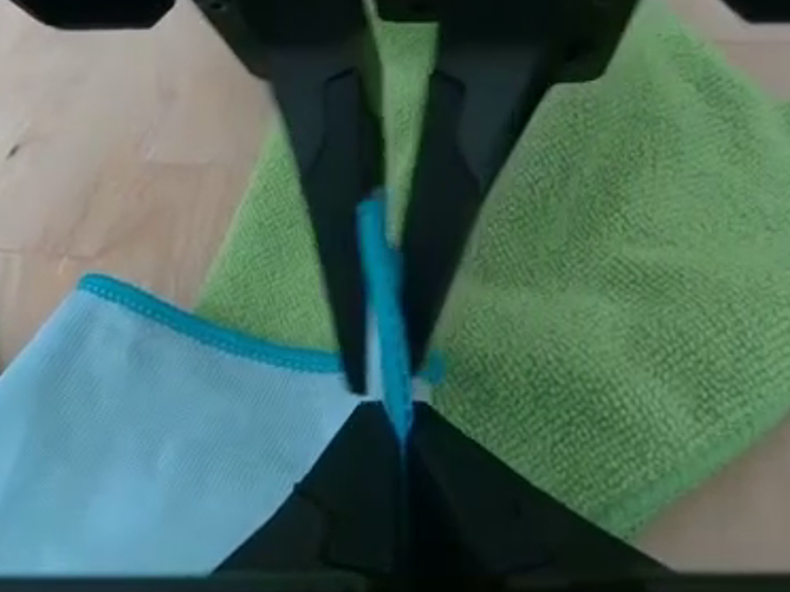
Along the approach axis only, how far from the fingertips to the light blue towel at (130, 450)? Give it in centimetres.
5.3
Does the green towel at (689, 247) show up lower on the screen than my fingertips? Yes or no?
No.
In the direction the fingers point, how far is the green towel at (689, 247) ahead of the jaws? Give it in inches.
2.7
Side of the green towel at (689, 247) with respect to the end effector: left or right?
right
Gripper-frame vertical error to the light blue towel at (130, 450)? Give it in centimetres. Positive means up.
-3.4
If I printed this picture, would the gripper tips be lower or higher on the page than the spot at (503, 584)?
Higher.
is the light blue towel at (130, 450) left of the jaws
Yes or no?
Yes.
